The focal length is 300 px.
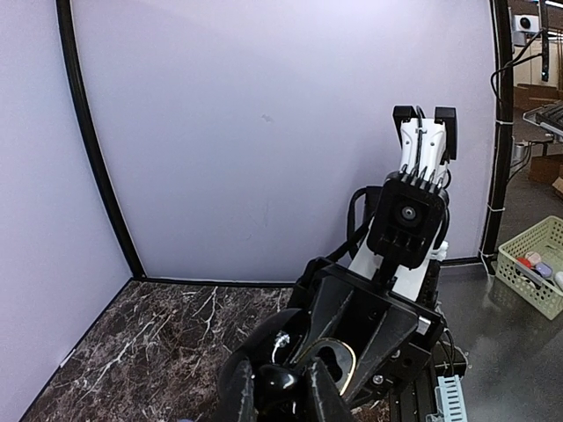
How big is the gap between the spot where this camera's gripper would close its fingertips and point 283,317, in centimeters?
2.9

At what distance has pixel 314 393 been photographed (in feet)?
0.228

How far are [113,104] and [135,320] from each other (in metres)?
0.557

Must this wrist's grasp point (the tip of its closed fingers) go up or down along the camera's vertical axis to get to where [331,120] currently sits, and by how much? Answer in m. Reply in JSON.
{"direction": "up", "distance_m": 0.241}

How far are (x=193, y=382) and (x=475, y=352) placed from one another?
20.96 inches

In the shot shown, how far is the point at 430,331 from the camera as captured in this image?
0.536 feet

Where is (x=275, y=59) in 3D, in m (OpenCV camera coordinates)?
(0.003, -0.309, 0.559)

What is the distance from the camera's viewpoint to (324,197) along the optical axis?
2.219ft

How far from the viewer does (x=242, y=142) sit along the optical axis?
0.658 metres

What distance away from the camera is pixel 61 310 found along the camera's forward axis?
0.596m

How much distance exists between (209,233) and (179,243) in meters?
0.112

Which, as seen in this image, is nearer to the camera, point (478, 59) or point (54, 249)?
point (478, 59)

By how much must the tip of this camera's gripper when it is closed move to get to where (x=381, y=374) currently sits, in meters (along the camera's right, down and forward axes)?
(0.061, 0.043, 0.062)

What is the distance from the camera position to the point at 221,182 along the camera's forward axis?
71.4 cm

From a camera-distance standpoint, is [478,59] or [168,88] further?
[168,88]

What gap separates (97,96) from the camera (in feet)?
2.210

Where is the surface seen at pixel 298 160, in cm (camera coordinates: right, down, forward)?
(5.3, -11.2, 65.0)

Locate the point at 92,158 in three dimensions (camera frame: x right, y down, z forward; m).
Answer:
(-0.511, -0.150, 0.736)

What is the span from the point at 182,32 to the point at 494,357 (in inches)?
35.86

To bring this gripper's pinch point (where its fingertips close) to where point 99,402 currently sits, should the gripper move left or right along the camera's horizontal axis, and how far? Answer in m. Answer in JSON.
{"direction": "left", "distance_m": 0.349}

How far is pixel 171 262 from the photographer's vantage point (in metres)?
0.878

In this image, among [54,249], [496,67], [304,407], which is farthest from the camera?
[54,249]

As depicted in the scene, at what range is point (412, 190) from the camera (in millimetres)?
142

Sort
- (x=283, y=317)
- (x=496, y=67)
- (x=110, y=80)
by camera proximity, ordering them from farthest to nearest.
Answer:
(x=110, y=80) > (x=496, y=67) > (x=283, y=317)

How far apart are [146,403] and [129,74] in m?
0.727

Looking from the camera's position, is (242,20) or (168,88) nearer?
(242,20)

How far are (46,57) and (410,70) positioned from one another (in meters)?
0.862
